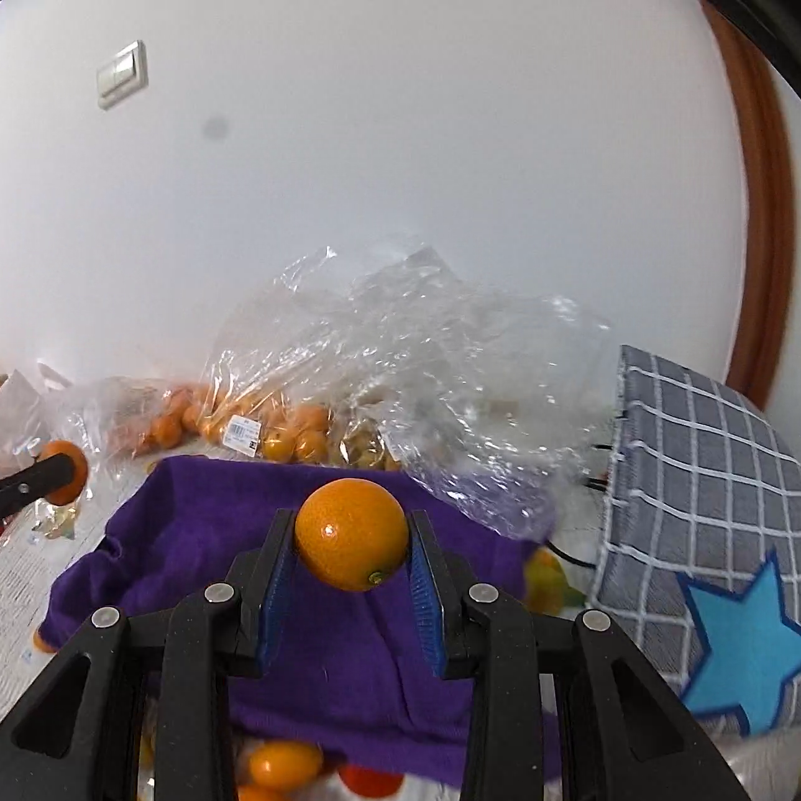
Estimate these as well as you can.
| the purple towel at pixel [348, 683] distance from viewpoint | 19 cm. |
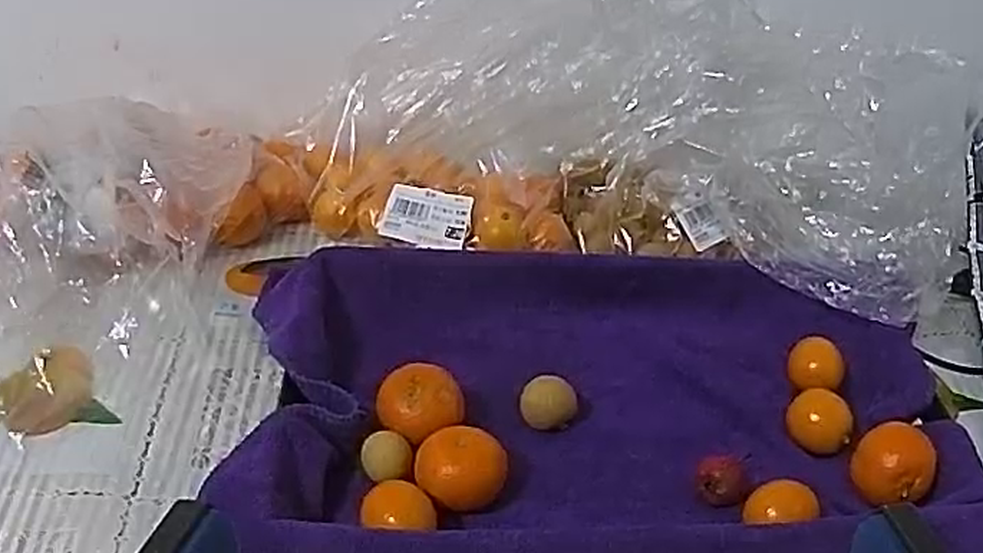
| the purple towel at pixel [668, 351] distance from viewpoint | 49 cm. |
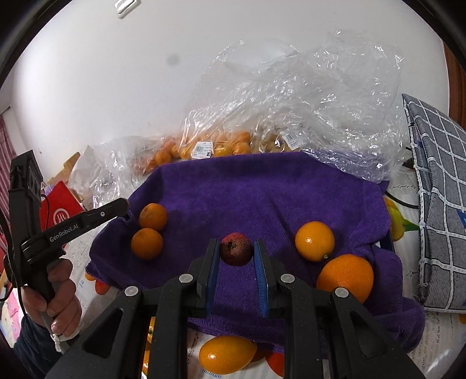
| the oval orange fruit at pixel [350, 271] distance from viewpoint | 9 cm. |
